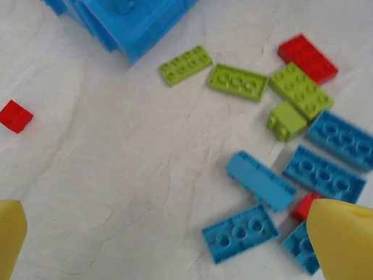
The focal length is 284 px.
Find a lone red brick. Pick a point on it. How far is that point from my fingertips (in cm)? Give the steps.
Where the fingertips would meet: pixel (166, 215), depth ≈ 9.3 cm
Lone red brick: pixel (13, 115), depth ≈ 36.5 cm
Forward = object depth - fingertip depth = 36.5 - 9.3 = 27.2 cm
Right of the fingertips ≈ -19.5 cm
Down from the fingertips ≈ -2.6 cm
Straight-line distance = √(forward² + right² + down²) = √(27.2² + (-19.5)² + (-2.6)²) = 33.6 cm
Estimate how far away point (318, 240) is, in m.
0.09
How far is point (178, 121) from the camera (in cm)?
33.9
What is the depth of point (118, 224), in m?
0.30
